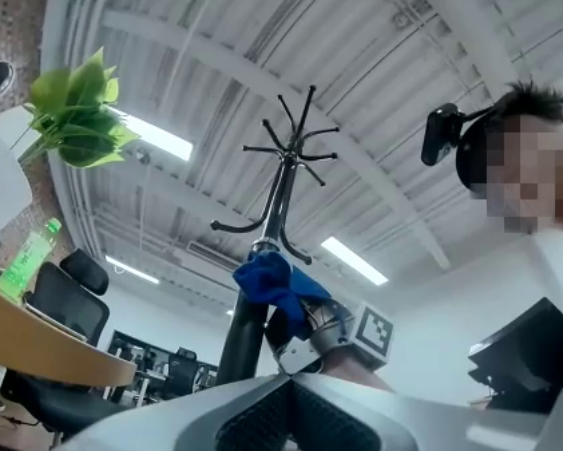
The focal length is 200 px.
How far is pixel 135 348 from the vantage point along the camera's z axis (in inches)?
142.02

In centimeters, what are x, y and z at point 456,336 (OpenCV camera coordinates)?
(247.2, 140.4, 195.2)

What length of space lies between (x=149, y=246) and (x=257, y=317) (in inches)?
154.87

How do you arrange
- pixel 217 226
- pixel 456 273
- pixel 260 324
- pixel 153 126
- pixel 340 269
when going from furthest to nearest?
pixel 340 269 → pixel 456 273 → pixel 153 126 → pixel 217 226 → pixel 260 324

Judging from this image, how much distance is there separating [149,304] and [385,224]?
543.0 cm

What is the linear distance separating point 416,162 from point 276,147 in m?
1.59

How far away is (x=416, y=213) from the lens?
228.6 cm

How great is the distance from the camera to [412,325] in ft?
8.46

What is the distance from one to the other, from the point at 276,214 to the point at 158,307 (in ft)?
17.73

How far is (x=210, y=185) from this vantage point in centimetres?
272.9

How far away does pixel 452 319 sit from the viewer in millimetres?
2137

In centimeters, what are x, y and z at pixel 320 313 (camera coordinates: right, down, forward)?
(4.9, 10.9, 23.0)

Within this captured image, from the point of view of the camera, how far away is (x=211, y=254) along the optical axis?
3.34 metres

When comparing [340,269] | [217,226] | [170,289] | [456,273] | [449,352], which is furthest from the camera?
[170,289]

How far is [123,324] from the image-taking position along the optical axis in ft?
12.15

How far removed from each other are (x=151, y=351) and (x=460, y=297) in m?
6.34

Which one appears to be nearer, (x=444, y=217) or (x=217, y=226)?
(x=217, y=226)

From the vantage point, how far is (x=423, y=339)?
231.9cm

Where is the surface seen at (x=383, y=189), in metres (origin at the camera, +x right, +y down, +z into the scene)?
(1.091, -0.427, 2.089)

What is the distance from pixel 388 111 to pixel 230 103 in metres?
1.57

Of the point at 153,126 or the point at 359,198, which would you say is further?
the point at 359,198

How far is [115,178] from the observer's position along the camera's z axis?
9.117 feet

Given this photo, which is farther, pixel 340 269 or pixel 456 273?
pixel 340 269
